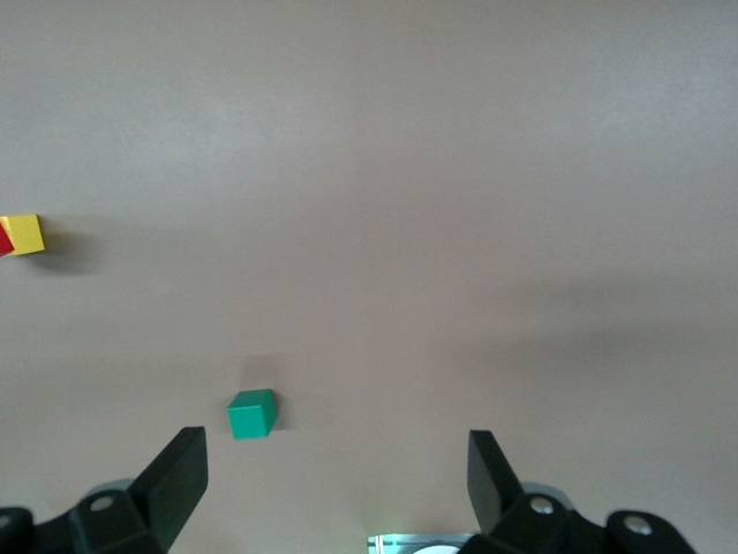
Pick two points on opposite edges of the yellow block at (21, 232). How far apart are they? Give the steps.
Real size ~ 5.0 cm
Edges: (17, 214), (26, 253)
Size in pixels = sqrt((26 - 17)**2 + (253 - 214)**2) = 40 px
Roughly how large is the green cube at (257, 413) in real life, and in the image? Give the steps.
Real size ~ 6.6 cm
Edges: (228, 417), (276, 411)
Size in pixels = sqrt((276 - 228)**2 + (417 - 411)**2) = 48 px
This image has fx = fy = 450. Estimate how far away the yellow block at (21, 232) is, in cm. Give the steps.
Depth = focal length * real size / size in pixels = 450 * 5.0 / 40 = 56.2 cm
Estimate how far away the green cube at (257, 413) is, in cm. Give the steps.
Depth = focal length * real size / size in pixels = 450 * 6.6 / 48 = 61.9 cm
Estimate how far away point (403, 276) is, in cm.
59.5
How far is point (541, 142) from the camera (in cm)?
55.2
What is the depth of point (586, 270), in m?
0.582
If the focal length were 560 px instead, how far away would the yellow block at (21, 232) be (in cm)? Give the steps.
Depth = focal length * real size / size in pixels = 560 * 5.0 / 40 = 70.0 cm
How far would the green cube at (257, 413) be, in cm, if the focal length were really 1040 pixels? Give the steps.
Depth = focal length * real size / size in pixels = 1040 * 6.6 / 48 = 143.0 cm
